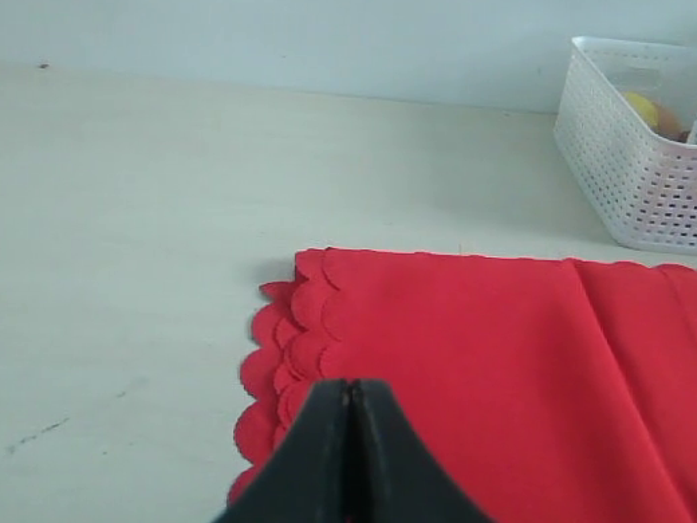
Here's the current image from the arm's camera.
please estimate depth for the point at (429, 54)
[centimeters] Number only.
64.7
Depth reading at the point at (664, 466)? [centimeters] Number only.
31.0
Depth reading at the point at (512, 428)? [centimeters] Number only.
32.5
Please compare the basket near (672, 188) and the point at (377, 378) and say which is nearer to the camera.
point at (377, 378)
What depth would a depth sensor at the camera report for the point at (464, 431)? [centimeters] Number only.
32.1
